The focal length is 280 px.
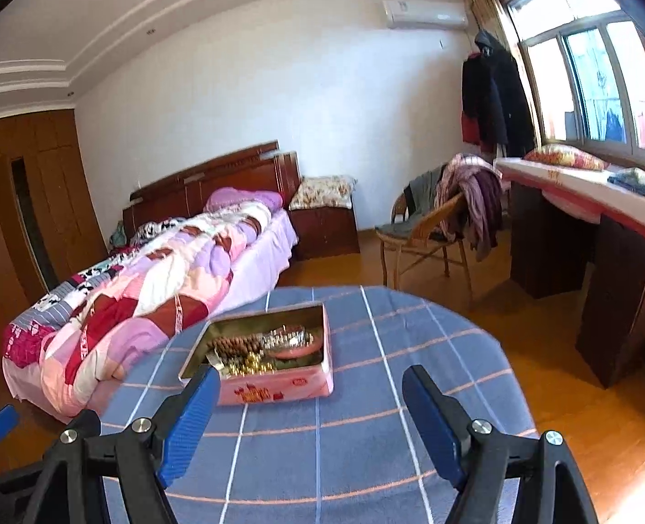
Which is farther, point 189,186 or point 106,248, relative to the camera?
point 106,248

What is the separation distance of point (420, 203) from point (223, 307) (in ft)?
3.836

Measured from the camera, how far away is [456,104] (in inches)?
82.86

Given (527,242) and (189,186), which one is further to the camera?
(189,186)

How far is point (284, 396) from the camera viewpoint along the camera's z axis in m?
0.303

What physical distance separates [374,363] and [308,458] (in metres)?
0.153

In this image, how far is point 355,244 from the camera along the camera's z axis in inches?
90.09

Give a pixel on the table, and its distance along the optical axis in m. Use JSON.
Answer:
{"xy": [352, 457], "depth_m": 0.219}

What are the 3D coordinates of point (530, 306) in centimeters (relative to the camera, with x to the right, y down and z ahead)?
(115.1, 20.5, 121.8)

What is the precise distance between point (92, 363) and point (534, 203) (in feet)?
6.320

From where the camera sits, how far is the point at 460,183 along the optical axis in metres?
1.032

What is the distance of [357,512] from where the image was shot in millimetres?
161

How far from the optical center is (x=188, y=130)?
2.370 metres

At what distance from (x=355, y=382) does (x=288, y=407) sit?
86mm

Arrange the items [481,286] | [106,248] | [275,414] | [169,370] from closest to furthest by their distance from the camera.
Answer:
[275,414] → [169,370] → [481,286] → [106,248]

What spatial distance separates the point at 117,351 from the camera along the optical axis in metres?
0.575

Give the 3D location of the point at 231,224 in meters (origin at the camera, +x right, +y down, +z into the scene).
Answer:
(-0.487, -0.211, 1.453)

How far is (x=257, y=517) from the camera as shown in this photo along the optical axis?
0.539 feet
